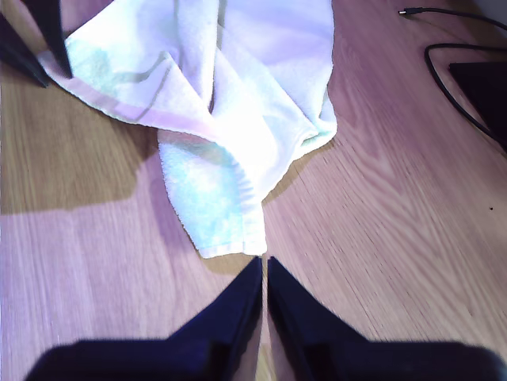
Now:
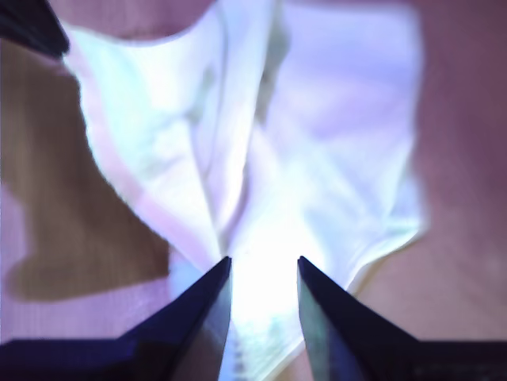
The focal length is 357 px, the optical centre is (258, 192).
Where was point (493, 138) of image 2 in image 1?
[380, 87]
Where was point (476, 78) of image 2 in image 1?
[369, 49]
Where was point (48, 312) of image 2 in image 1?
[39, 179]
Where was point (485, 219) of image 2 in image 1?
[377, 136]
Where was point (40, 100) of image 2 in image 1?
[11, 13]
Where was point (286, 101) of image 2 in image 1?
[237, 38]
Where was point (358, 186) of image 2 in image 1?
[296, 97]
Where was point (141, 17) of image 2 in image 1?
out of view
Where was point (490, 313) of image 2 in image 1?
[382, 190]
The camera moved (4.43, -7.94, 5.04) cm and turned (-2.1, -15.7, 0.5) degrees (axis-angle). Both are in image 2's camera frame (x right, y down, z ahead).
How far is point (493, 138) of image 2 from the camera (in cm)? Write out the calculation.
In image 1: (380, 87)
Lens distortion: small
Without the rotation = (380, 87) rotated by (2.1, 15.7, -0.5) degrees = (505, 54)
Shift in y = 54 - 138 = -84 px
Pixels from centre = 54 - 192 = -138 px
Depth = (focal length * move down - pixels from centre * move ahead) / shift = (357 * (-7.94) - (-138) * 5.04) / (-84) = (-2834.58 - (-695.52)) / (-84) = -2139.06 / (-84) = 25.5 cm
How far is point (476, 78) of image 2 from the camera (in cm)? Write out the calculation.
In image 1: (369, 49)
Lens distortion: small
Without the rotation = (369, 49) rotated by (2.1, 15.7, -0.5) degrees = (491, 11)
Shift in y = 11 - 78 = -67 px
Pixels from centre = 11 - 192 = -181 px
Depth = (focal length * move down - pixels from centre * move ahead) / shift = (357 * (-7.94) - (-181) * 5.04) / (-67) = (-2834.58 - (-912.24)) / (-67) = -1922.34 / (-67) = 28.7 cm
